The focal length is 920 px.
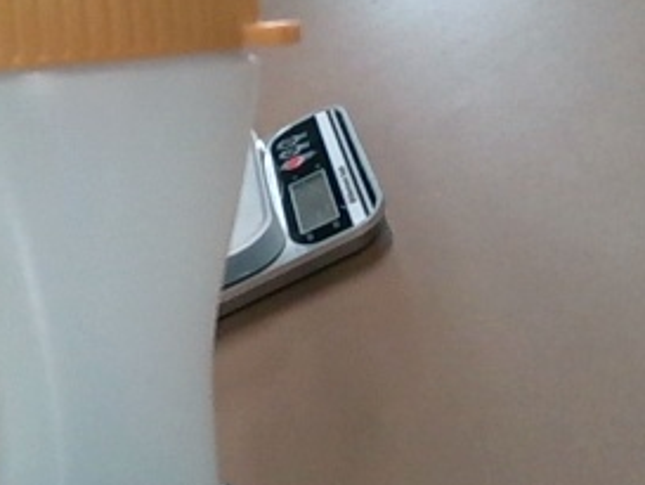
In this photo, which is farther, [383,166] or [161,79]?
[383,166]

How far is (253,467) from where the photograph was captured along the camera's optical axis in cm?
38.2

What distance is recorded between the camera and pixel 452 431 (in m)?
0.35

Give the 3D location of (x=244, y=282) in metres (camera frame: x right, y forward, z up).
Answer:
(-0.040, 0.458, -0.020)

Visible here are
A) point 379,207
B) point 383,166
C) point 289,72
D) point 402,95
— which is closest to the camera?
point 379,207

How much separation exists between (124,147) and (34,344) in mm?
24

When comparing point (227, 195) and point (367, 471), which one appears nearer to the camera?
point (227, 195)

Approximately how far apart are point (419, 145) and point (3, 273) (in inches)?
17.46

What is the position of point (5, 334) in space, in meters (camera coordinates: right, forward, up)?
(-0.035, 0.098, -0.010)

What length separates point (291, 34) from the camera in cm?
10.9

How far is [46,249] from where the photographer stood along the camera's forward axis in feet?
0.31

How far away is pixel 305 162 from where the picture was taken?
0.52m

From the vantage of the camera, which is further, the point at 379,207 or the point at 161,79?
the point at 379,207

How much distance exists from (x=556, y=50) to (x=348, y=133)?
12.6 cm

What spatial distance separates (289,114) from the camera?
640mm

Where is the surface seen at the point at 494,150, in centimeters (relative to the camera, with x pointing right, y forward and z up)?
(8.7, 48.7, 4.8)

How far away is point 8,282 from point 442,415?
282 millimetres

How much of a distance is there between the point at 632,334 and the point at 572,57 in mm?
221

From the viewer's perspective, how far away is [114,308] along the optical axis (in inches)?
3.88

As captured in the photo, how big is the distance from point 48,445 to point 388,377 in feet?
0.97

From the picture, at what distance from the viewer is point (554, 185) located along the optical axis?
1.448 ft

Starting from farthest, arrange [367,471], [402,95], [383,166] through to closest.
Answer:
[402,95] → [383,166] → [367,471]

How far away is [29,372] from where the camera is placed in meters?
0.10
